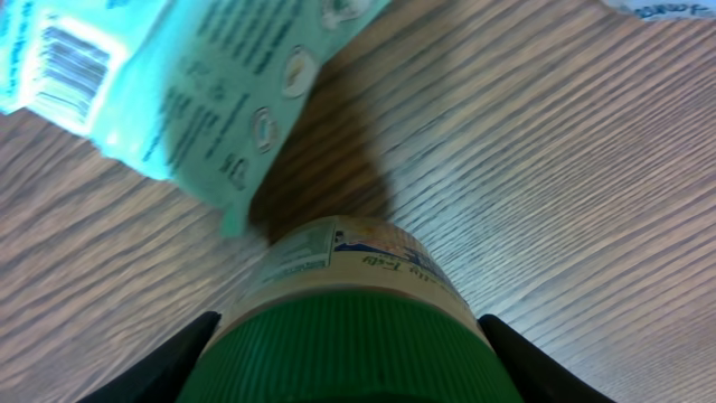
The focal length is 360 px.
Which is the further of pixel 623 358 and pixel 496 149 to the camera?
pixel 623 358

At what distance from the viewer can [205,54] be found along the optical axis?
0.296 feet

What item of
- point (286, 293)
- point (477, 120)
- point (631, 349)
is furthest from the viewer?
point (631, 349)

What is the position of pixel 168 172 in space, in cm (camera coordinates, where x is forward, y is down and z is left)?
(10.8, -0.8, 5.6)

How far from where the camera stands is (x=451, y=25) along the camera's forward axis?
11.5cm

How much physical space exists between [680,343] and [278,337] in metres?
0.267

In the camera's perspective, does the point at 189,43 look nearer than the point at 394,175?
Yes

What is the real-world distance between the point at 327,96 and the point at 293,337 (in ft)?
0.267

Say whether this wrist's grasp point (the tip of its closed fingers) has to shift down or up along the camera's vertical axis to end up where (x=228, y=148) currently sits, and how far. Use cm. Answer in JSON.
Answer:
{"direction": "up", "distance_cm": 5.0}

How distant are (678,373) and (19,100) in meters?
0.358

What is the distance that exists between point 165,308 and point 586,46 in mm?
191

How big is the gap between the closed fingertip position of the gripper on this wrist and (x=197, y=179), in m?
0.064

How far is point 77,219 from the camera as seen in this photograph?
0.129 metres

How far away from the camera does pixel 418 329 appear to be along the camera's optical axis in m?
0.068

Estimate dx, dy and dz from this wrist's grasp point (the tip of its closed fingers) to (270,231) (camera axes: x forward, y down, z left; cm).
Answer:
(4.7, -2.3, 3.3)

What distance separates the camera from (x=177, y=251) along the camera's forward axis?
14.1 cm

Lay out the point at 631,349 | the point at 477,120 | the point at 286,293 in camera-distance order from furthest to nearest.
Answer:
1. the point at 631,349
2. the point at 477,120
3. the point at 286,293

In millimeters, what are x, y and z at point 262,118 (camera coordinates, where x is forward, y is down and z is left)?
(99, -22, 25)

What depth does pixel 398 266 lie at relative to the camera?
85 mm

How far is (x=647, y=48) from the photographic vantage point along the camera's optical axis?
128 mm

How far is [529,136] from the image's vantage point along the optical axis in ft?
0.452

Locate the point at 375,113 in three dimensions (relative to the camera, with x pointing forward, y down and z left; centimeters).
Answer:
(12.6, -3.0, -0.7)

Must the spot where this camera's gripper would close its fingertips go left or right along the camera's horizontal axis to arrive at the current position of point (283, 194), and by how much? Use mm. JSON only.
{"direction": "left", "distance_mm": 26}

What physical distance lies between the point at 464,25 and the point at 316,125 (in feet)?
0.191

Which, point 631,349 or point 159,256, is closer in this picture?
point 159,256

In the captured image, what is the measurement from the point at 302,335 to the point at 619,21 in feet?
0.466

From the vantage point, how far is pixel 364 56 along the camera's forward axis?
116 mm
